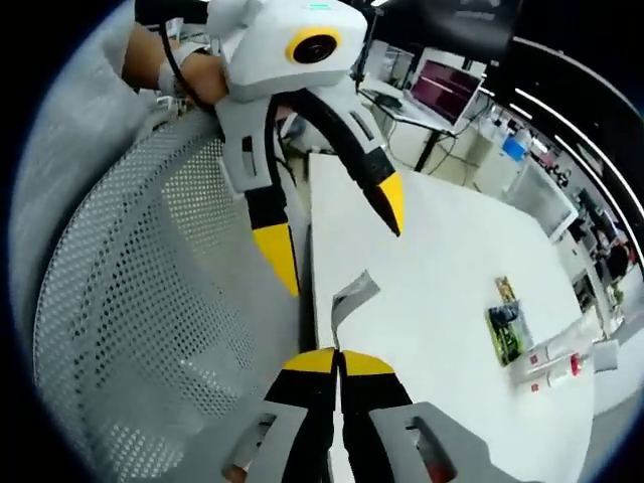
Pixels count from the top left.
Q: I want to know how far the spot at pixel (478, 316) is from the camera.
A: 297 millimeters
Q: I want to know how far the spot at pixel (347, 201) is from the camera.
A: 388 millimeters
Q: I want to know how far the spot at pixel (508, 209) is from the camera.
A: 634 millimeters
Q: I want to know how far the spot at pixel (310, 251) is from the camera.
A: 323 millimeters
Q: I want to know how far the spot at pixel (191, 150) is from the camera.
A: 113 millimeters
